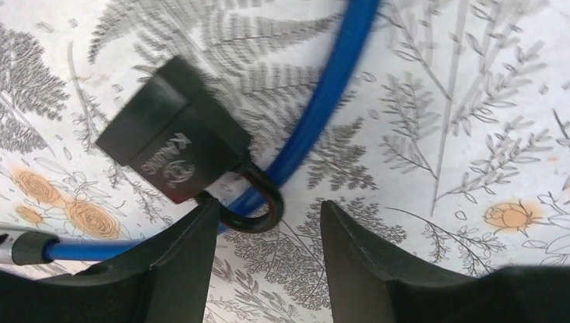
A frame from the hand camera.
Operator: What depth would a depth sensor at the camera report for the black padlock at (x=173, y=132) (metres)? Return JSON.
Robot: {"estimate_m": 0.131}
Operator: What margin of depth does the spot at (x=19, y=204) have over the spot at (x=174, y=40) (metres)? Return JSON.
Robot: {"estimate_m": 0.095}
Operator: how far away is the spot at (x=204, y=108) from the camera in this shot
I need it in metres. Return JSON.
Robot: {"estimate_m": 0.129}
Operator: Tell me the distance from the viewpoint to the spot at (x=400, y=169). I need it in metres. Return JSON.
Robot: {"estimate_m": 0.155}
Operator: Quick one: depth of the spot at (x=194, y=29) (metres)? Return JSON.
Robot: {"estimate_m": 0.132}
